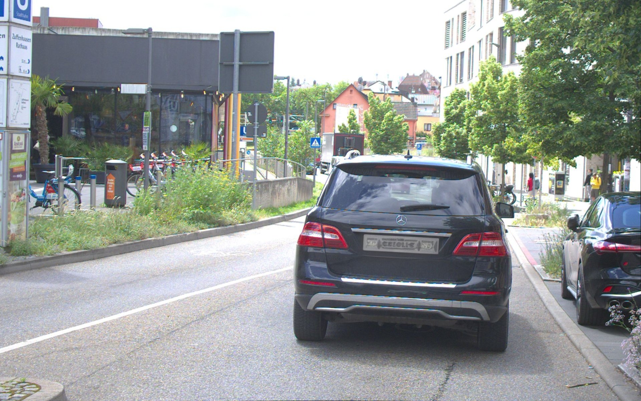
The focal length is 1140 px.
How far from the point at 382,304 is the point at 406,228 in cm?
64

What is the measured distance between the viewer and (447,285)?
362 inches

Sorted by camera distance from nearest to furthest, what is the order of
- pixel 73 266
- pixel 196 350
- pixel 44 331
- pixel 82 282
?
pixel 196 350
pixel 44 331
pixel 82 282
pixel 73 266

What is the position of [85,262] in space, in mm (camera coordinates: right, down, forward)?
(-3506, 993, 17208)

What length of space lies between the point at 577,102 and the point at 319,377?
11.0 m

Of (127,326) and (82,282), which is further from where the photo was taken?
(82,282)

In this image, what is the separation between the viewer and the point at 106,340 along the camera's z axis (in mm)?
10150

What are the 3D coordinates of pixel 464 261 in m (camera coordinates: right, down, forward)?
(1.17, 0.52, 9.20)

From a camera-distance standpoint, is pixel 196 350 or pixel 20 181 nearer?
pixel 196 350

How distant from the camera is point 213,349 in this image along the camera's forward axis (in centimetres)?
976

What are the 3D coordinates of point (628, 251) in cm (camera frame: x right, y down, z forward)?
(313, 55, 1156)

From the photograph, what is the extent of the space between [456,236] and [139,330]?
3294mm

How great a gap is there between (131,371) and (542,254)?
16.2 meters

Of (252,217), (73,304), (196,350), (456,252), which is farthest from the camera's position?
(252,217)

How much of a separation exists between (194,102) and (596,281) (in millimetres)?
34859

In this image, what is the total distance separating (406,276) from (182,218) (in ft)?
44.4

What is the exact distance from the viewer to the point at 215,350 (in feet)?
31.9

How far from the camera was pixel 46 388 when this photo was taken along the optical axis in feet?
24.5

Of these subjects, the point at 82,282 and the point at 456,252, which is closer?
the point at 456,252

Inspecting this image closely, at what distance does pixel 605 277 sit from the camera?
1166 centimetres

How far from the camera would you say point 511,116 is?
5026 cm

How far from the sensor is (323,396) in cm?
804

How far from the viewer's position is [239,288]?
47.9 ft
